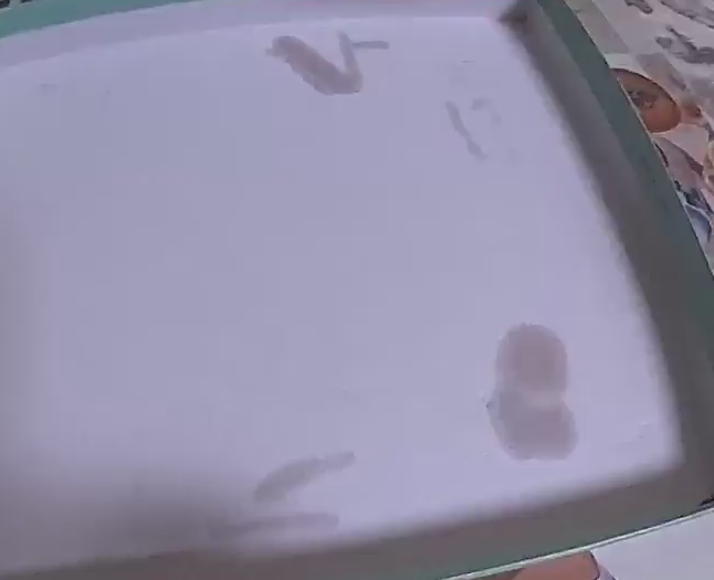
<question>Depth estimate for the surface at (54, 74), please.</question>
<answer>~0.251 meters</answer>
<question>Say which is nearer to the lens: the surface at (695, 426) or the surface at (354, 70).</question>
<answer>The surface at (695, 426)</answer>
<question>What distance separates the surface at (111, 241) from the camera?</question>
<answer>~0.218 meters</answer>
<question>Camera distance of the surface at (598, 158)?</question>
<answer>~0.265 meters</answer>
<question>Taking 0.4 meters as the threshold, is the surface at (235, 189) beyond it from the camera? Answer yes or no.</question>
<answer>No</answer>
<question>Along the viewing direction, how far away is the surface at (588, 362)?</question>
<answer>~0.225 meters</answer>
